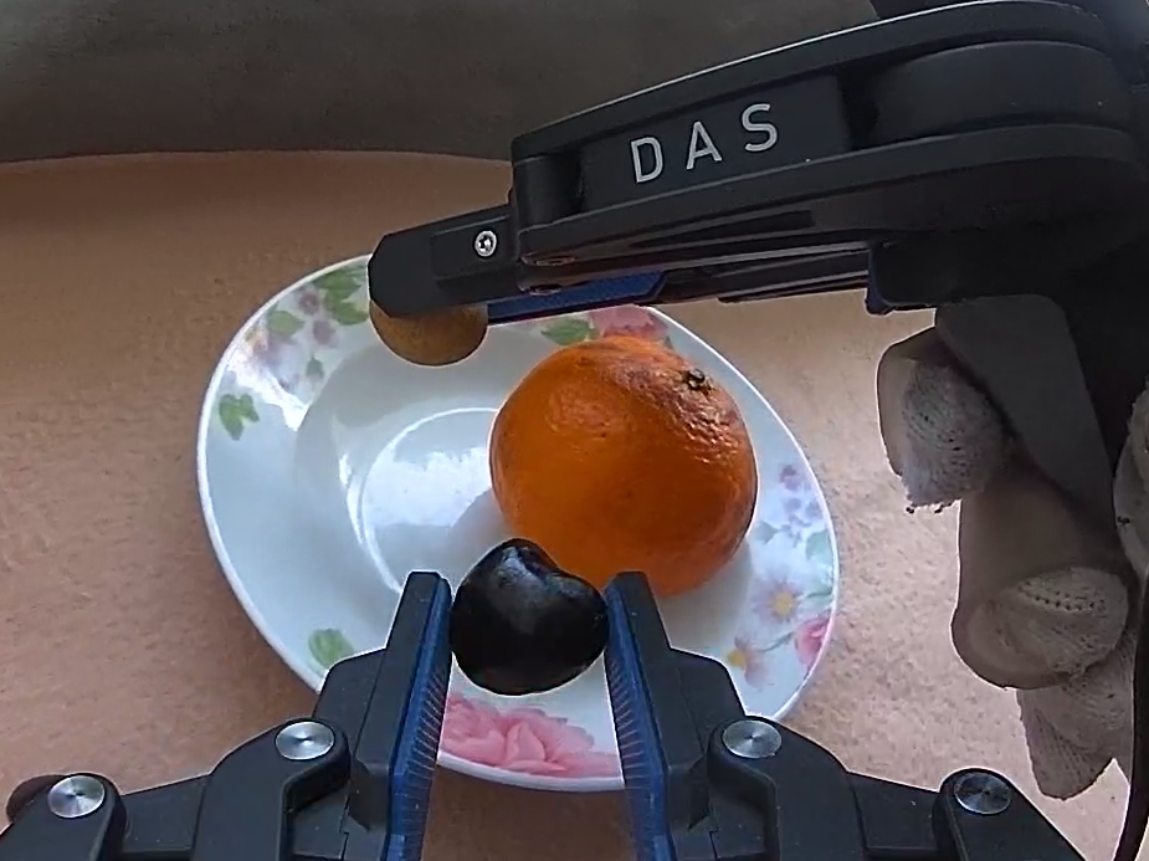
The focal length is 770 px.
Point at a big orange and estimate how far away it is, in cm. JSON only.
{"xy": [622, 478], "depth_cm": 17.7}
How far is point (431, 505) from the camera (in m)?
0.21
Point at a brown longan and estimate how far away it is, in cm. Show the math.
Position in the image: (427, 334)
Endpoints: (375, 332), (483, 338)
Size in the image = √((483 − 375)² + (338 − 332)²) = 108 px
Real size ≈ 2.5 cm
Distance = focal length × real size / size in the image = 770 × 2.5 / 108 = 17.8 cm
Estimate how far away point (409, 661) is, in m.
0.10
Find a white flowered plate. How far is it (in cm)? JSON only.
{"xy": [277, 469], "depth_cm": 18.3}
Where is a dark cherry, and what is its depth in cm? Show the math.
Position in the image: (526, 620)
Endpoints: (462, 582), (582, 672)
Size in the image = √((582 − 462)² + (672 − 582)²) = 150 px
Real size ≈ 2.4 cm
Distance = focal length × real size / size in the image = 770 × 2.4 / 150 = 12.3 cm
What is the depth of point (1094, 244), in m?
0.08
